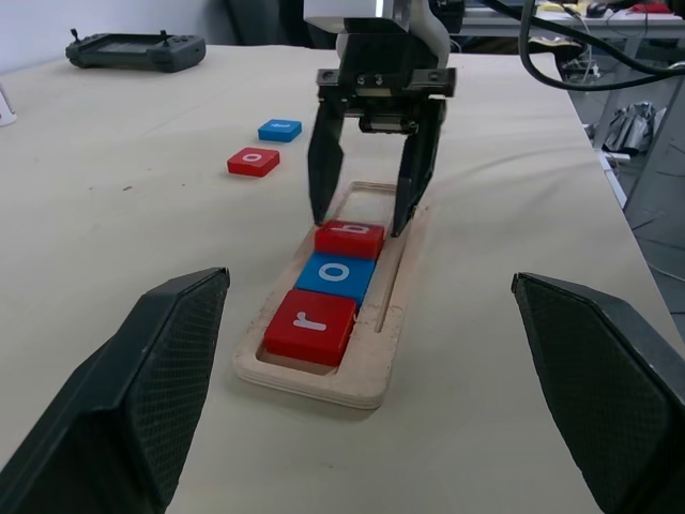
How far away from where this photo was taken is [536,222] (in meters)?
0.26

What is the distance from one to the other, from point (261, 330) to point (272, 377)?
25 millimetres

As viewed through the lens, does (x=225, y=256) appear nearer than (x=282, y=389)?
No

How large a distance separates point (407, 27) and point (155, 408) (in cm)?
19.5

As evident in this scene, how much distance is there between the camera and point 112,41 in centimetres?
65.8

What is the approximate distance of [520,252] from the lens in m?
0.23

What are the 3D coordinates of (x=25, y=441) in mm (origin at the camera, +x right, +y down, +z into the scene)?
(-40, 23, 53)

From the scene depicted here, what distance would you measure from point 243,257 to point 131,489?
17.6 centimetres

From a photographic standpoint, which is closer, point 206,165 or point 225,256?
point 225,256

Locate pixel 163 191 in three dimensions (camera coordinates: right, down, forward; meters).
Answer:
(-0.131, -0.050, 0.306)

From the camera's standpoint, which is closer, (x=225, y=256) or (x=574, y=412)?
(x=574, y=412)

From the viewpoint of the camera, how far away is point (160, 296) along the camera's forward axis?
0.07 m

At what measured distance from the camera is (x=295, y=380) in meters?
0.17

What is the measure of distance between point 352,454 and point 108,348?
4.11 inches

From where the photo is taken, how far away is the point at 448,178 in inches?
12.35

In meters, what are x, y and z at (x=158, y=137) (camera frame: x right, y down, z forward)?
(-0.173, -0.115, 0.396)

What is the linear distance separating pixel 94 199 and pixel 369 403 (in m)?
0.25

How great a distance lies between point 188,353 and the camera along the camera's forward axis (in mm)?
76

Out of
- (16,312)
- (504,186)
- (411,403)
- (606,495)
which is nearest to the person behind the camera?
(606,495)

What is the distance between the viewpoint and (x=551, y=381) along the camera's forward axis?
85mm

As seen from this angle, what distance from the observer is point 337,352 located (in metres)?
0.17

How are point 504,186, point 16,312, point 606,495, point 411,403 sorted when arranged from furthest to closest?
point 504,186, point 16,312, point 411,403, point 606,495
